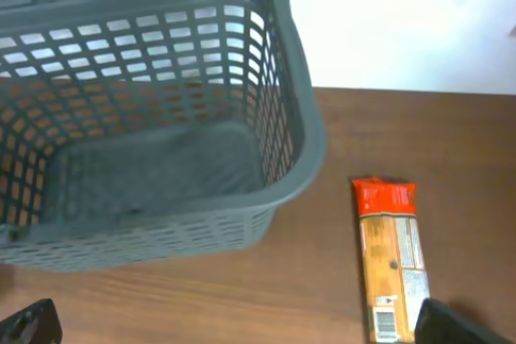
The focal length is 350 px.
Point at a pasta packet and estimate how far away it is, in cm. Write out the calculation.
Position in the image: (390, 272)
Edge pixels: (362, 283), (426, 277)
Size in pixels = sqrt((426 - 362)^2 + (283 - 277)^2) = 64 px
True size ≈ 8.8 cm
Distance from the camera = focal length * true size / size in pixels = 350 * 8.8 / 64 = 48.1 cm
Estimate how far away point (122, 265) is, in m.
0.541
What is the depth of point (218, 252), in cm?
54.3
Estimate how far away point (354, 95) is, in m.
0.656
